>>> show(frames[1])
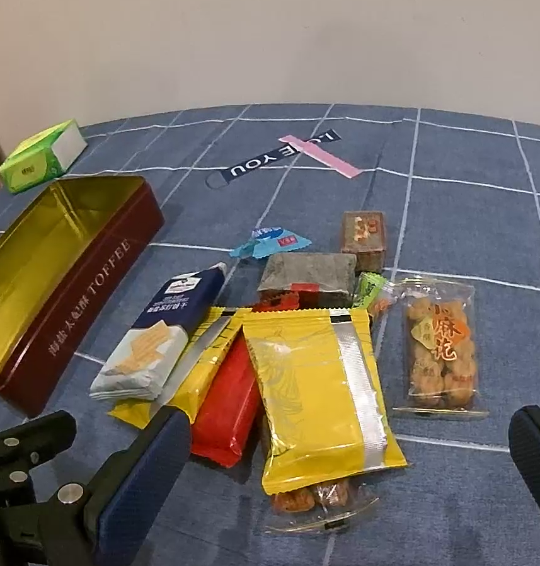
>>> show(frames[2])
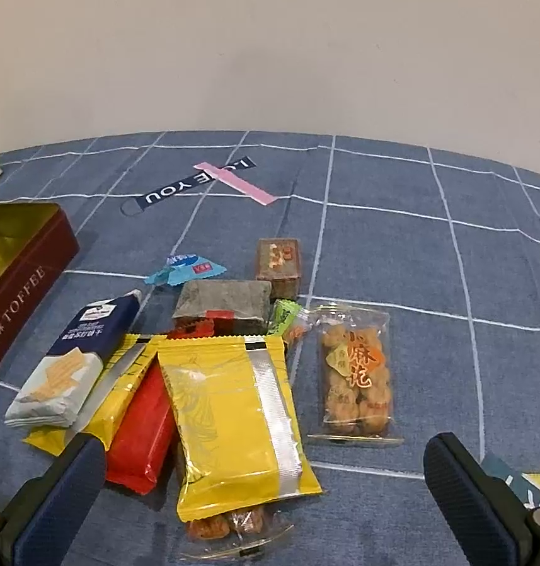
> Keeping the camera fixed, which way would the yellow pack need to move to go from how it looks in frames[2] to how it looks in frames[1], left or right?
right
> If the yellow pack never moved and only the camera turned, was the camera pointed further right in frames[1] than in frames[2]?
no
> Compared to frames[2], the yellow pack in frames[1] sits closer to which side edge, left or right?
right
